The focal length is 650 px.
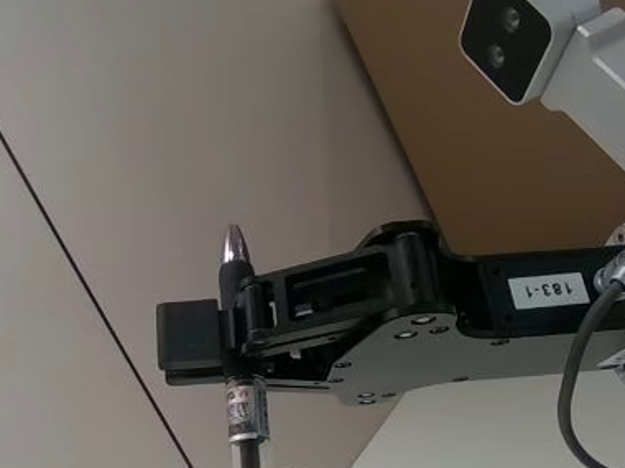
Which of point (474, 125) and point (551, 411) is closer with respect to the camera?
point (551, 411)

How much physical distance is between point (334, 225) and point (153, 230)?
0.287 meters

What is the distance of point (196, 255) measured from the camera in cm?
65.0

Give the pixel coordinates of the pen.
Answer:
(240, 404)

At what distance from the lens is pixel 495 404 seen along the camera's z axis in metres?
0.704

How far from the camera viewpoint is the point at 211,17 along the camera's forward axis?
0.769 metres

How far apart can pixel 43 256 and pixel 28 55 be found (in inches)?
7.27

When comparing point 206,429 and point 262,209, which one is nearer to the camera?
point 206,429

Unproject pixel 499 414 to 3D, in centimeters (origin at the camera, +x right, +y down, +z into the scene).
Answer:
(19.2, 18.8, 68.4)

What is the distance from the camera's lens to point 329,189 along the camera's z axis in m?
0.852

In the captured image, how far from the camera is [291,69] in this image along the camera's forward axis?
870 mm

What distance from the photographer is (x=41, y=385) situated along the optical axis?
483mm

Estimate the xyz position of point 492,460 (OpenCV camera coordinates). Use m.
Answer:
(0.168, 0.213, 0.614)

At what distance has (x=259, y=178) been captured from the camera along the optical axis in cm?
75.4

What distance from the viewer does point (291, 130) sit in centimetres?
82.8

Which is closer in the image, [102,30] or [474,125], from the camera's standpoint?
[102,30]

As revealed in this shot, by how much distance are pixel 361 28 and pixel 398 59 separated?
2.83 inches

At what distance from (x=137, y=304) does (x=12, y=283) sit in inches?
4.75
